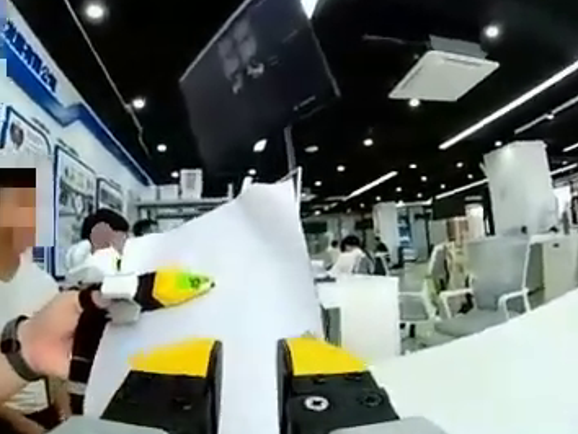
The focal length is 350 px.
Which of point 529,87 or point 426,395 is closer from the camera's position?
point 426,395

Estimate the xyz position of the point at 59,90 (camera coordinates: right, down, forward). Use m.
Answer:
(-1.898, -1.033, 2.254)

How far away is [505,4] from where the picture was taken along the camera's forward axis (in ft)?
7.06

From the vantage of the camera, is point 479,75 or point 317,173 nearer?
point 479,75

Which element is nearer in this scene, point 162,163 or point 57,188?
point 57,188

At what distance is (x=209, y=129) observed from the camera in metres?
1.03

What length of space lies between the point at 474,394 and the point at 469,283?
2215 mm

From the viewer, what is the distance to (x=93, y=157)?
10.204ft

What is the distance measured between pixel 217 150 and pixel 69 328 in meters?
0.82

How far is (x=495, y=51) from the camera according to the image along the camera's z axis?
289.3 cm

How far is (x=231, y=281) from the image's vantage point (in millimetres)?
283

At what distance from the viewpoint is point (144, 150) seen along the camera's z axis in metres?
4.80

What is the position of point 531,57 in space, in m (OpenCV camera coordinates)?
(2.901, -1.723, 2.941)

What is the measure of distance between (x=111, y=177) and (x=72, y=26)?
2009mm

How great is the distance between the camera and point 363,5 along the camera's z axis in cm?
236.0

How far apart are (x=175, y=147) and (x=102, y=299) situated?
4.97 m

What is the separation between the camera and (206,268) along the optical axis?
11.65 inches

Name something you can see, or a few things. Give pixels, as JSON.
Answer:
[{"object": "table", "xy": [575, 377]}]
